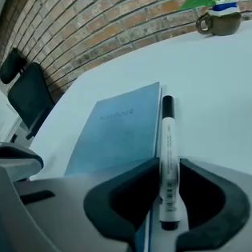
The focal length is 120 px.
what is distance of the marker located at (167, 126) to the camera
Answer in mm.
Estimated at 133 millimeters.
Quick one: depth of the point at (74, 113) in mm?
Close to 337 millimeters.
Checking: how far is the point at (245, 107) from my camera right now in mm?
Approximately 92 millimeters.
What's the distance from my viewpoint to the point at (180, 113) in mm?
146 millimeters from the camera.
